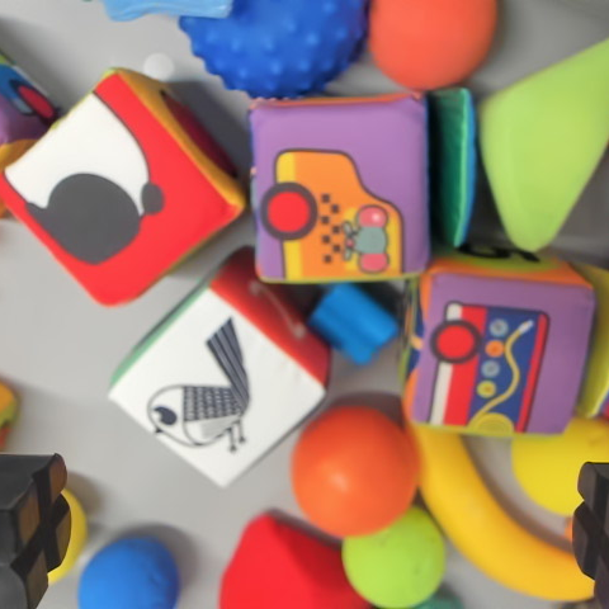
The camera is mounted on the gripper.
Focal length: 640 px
Where in the image do you see a blue bumpy ball, and how far from the camera (in cm)? If it isn't there, say "NOT_FOUND". Answer: (277,41), 26.4 centimetres
Give the pixel coordinates of the green wedge. If it isn't there, say "NOT_FOUND". Answer: (556,127)
Point to a red-and-white cube, then give the depth in cm. If it isn't there, say "NOT_FOUND". Answer: (118,184), 27.9 centimetres
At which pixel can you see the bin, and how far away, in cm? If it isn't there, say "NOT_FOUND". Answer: NOT_FOUND
Point to a yellow banana, then give the depth in cm. If it isn't there, say "NOT_FOUND". Answer: (486,520), 37.9 centimetres
